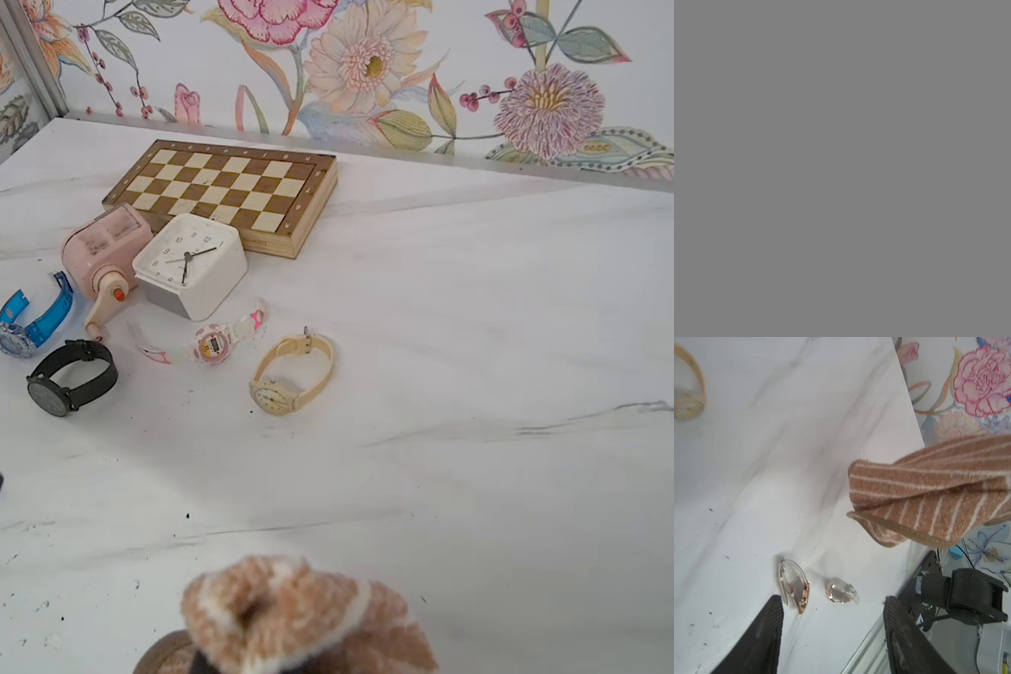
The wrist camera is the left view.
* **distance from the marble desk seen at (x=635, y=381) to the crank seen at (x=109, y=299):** 42.9 centimeters.
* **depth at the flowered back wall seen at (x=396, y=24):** 54.6 centimeters.
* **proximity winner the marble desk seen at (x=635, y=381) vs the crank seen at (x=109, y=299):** The marble desk.
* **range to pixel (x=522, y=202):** 51.9 centimeters.
